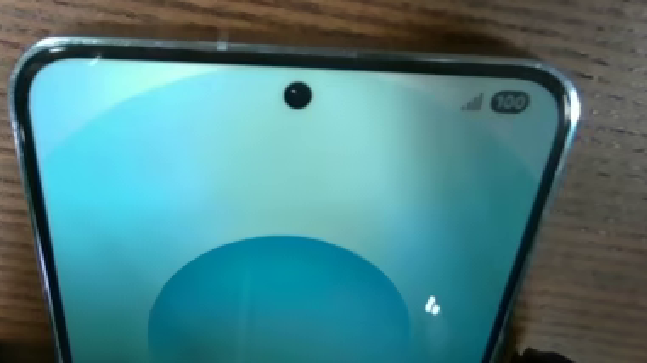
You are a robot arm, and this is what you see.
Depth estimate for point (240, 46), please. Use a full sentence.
Point (240, 46) has a depth from the camera of 7.1 centimeters.
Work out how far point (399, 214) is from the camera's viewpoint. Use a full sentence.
Point (399, 214) lies at roughly 7.9 centimeters from the camera.
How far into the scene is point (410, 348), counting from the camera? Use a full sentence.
The distance from the camera to point (410, 348) is 9.1 centimeters.
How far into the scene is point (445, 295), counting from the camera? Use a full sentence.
Relative to the camera, point (445, 295) sits at a depth of 8.7 centimeters.
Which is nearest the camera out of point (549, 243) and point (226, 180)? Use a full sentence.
Of point (549, 243) and point (226, 180), the lower depth value goes to point (226, 180).
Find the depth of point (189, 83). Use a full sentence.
The estimated depth of point (189, 83) from the camera is 6.7 centimeters.
